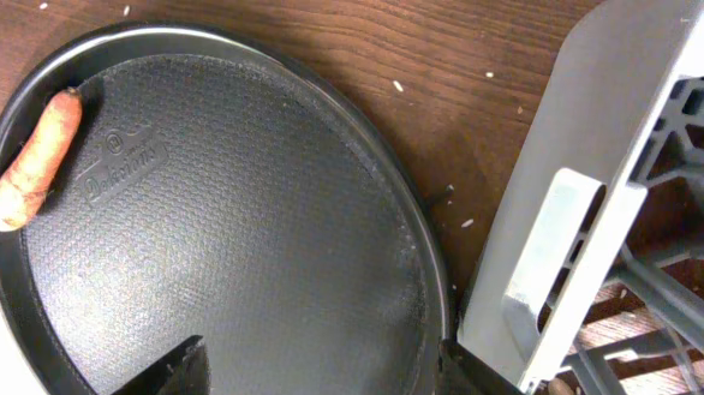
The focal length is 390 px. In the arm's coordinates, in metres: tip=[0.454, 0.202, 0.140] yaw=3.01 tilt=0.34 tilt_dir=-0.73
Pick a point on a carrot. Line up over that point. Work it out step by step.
Carrot: pixel (11, 204)
Spot straight below the gripper: (386, 222)
Error right in the picture ≈ -0.264 m
Error up in the picture ≈ -0.003 m
Picture right, in the arm's axes = (cos(yaw), sin(yaw)) = (cos(3.01), sin(3.01)) = (-0.991, 0.131)
Picture up, in the arm's axes = (-sin(yaw), cos(yaw)) = (-0.131, -0.991)
Move = error right · picture right + error up · picture up = -0.264 · (-0.991, 0.131) + (-0.003) · (-0.131, -0.991) = (0.262, -0.032) m
Target = tip + move = (0.454, 0.202) + (0.262, -0.032) = (0.716, 0.170) m
Length of the move = √(0.262² + (-0.032)²) = 0.264 m
Lined up to begin with (within 0.02 m)? 0.264 ≥ 0.02, so no
